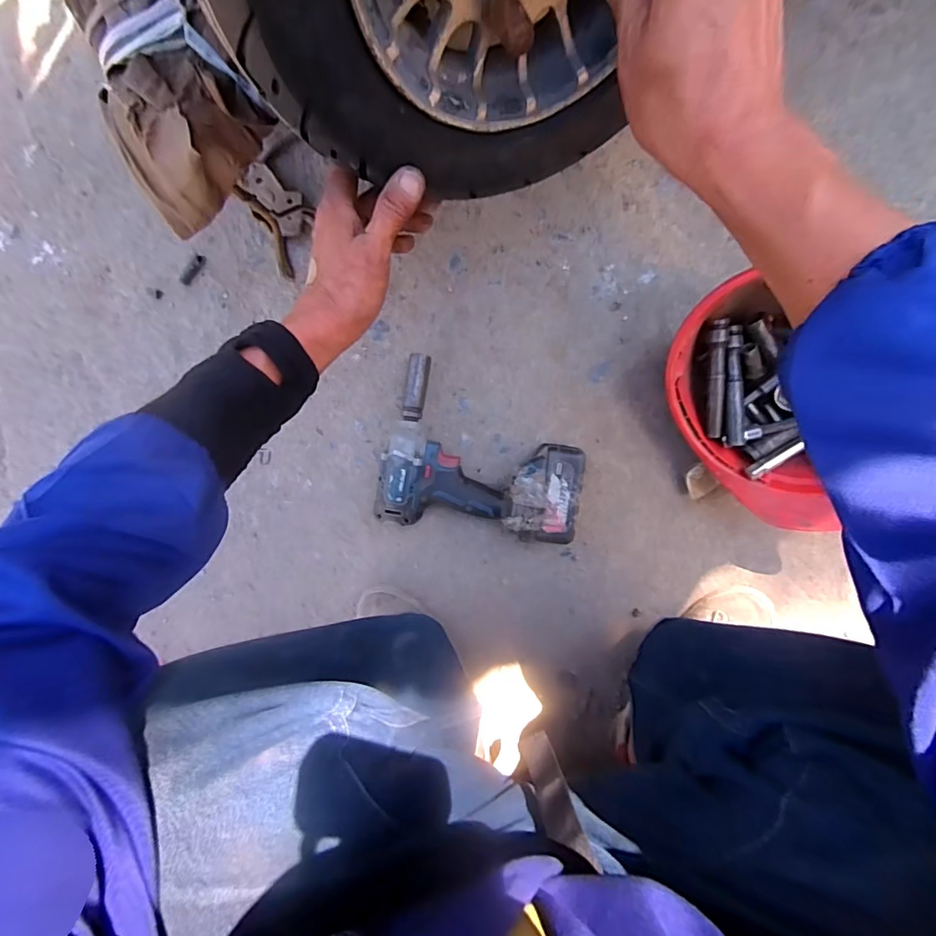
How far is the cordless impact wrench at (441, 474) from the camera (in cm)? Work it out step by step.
Opposite edges: (382, 453), (582, 486)
Physical size across the view ~ 24.9 cm
Apparent size = sqrt((582 - 382)**2 + (486 - 453)**2) = 203 px
Focal length ~ 470 px
Distance = focal length * physical size / apparent size = 470 * 24.9 / 203 = 57.7 cm
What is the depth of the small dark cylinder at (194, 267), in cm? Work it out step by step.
Opposite edges: (203, 255), (182, 284)
Physical size across the view ~ 4.8 cm
Apparent size = sqrt((203 - 182)**2 + (284 - 255)**2) = 36 px
Distance = focal length * physical size / apparent size = 470 * 4.8 / 36 = 62.7 cm
